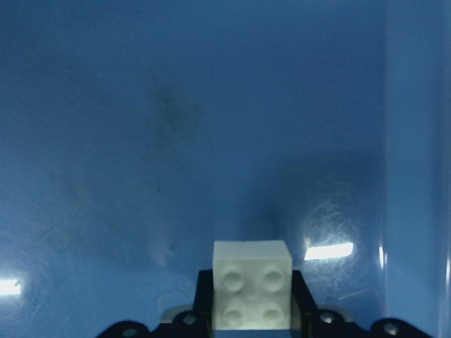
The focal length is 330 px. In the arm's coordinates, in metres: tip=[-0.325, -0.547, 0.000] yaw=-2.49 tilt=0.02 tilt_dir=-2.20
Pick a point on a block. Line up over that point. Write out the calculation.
Block: at (251, 270)
Where the gripper would land: (252, 287)
Gap right in the picture ≈ -0.003 m
Gap up in the picture ≈ 0.017 m
Picture right, in the arm's axes = (cos(yaw), sin(yaw)) = (cos(-2.49), sin(-2.49)) = (-0.795, -0.606)
Picture up, in the arm's axes = (-sin(yaw), cos(yaw)) = (0.606, -0.795)
Move = gap right × picture right + gap up × picture up = -0.003 × (-0.795, -0.606) + 0.017 × (0.606, -0.795) = (0.013, -0.012) m
Target = tip + move = (-0.325, -0.547) + (0.013, -0.012) = (-0.312, -0.559) m
Distance to move = √(0.013² + (-0.012)²) = 0.018 m
Lined up before the move (within 0.02 m)? 0.018 < 0.02, so yes
